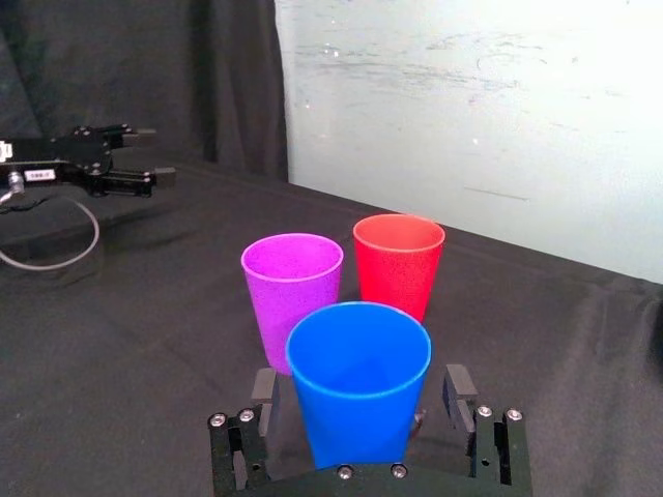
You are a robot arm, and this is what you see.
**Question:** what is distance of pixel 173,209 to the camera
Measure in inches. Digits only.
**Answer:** 21.6

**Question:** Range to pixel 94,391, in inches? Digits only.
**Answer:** 10.3

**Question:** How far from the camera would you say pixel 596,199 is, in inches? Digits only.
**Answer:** 25.2

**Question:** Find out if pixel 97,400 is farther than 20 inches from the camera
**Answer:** No

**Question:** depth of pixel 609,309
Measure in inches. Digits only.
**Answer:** 13.5

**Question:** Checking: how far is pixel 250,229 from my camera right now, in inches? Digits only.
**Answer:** 19.4

